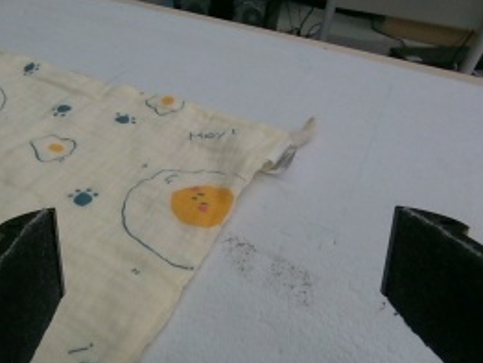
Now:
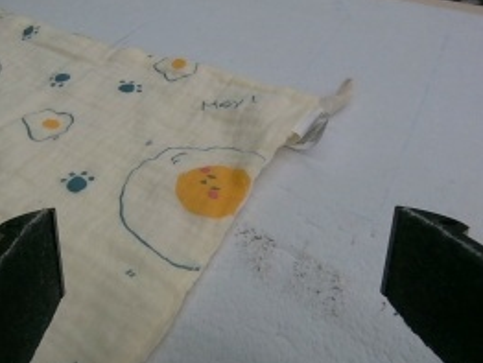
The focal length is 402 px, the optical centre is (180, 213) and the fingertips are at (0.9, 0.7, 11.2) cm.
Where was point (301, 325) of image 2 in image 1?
[279, 312]
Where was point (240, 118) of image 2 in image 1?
[223, 147]
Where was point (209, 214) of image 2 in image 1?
[200, 224]
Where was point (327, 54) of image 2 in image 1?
[293, 97]
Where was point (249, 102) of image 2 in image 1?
[230, 134]
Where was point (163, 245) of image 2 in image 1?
[162, 249]
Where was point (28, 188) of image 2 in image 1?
[39, 202]
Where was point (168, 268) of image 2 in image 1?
[168, 267]
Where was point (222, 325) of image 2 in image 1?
[214, 313]
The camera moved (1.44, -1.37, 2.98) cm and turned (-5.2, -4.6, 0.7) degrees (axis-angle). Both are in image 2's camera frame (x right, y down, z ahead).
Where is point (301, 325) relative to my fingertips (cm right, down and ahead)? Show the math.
Match in image 1: (279, 312)
Lens distortion: small
With the camera's turn undone = (279, 312) rotated by (5.2, 4.6, -0.7) degrees = (313, 274)
Parallax in y = 274 − 325 = -51 px
Pixels from centre = 274 − 213 = 61 px
Depth = (focal length × move down − pixels from centre × move ahead) / parallax = (402 × (-1.37) − 61 × 2.98) / (-51) = (-550.74 − 181.78) / (-51) = -732.52 / (-51) = 14.4 cm
Right of the camera = (x − centre x) × depth / focal length = (301 − 180) × 14.4 / 402 = 4.3 cm
Down from the camera = (y − centre y) × depth / focal length = (325 − 213) × 14.4 / 402 = 4.0 cm
From the fingertips = (right, down, depth) − fingertips = (4.3, 4.0, 14.4) − (0.9, 0.7, 11.2) = (3.4, 3.3, 3.2) cm
Between the fingers? no
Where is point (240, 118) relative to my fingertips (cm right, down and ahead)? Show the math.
Match in image 1: (223, 147)
Lens distortion: small
With the camera's turn undone = (223, 147) rotated by (5.2, 4.6, -0.7) degrees = (256, 107)
Parallax in x = 256 − 240 = 16 px
Pixels from centre = 256 − 180 = 76 px
Depth = (focal length × move right − pixels from centre × move ahead) / parallax = (402 × 1.44 − 76 × 2.98) / 16 = (578.88 − 226.48) / 16 = 352.4 / 16 = 22.0 cm
Right of the camera = (x − centre x) × depth / focal length = (240 − 180) × 22.0 / 402 = 3.3 cm
Down from the camera = (y − centre y) × depth / focal length = (118 − 213) × 22.0 / 402 = -5.2 cm
From the fingertips = (right, down, depth) − fingertips = (3.3, -5.2, 22.0) − (0.9, 0.7, 11.2) = (2.4, -5.9, 10.8) cm
Between the fingers? no
